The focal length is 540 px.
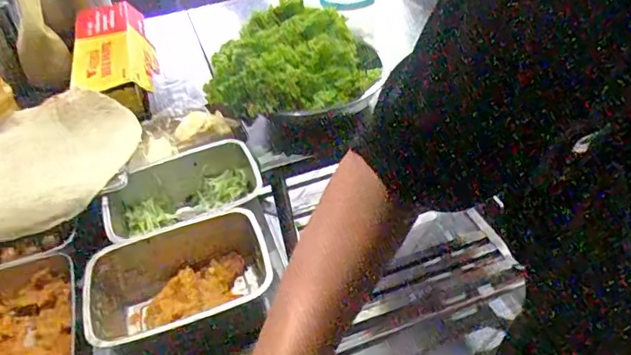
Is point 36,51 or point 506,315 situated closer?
point 36,51

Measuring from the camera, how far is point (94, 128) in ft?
2.67

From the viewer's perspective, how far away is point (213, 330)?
57.1 centimetres

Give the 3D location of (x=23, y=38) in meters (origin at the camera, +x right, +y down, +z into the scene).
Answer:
(-0.595, -0.282, 1.090)

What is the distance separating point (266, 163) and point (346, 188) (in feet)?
1.42

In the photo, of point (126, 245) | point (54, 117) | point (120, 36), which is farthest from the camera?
point (120, 36)

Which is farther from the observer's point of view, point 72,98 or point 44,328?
point 72,98

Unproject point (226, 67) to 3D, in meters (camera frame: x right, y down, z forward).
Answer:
(-0.131, -0.162, 0.791)

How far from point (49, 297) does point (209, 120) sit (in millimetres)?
310

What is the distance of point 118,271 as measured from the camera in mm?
588

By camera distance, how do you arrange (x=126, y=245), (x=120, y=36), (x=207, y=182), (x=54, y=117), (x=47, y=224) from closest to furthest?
(x=126, y=245) < (x=47, y=224) < (x=207, y=182) < (x=54, y=117) < (x=120, y=36)

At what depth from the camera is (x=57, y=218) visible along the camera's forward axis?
0.65 metres

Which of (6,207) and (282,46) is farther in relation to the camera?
(282,46)

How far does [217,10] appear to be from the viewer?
139.4 centimetres

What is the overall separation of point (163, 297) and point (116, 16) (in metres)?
0.68

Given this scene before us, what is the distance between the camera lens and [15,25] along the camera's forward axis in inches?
41.85

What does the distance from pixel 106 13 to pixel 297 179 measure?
0.53 meters

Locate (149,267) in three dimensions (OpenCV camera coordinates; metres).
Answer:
(-0.191, 0.104, 0.616)

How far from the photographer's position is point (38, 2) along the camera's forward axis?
104.7 centimetres

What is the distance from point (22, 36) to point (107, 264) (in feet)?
2.40

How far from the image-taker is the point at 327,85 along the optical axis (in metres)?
0.78

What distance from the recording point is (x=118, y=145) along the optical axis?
0.82m

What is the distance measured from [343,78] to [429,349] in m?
0.94
